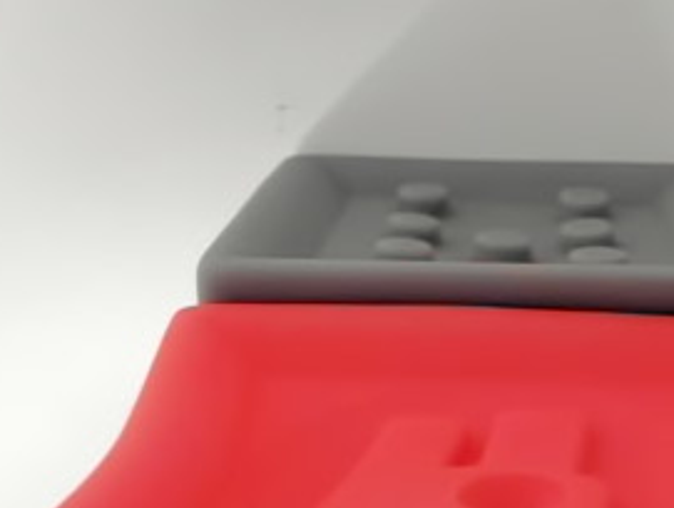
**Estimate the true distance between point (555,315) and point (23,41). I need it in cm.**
That's roughly 8.7 cm.

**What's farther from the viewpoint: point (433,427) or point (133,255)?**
That's point (133,255).

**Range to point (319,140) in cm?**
Point (319,140) sits about 16.5 cm away.

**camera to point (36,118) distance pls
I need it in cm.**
About 16.9 cm.

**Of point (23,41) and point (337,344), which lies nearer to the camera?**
I'd say point (337,344).

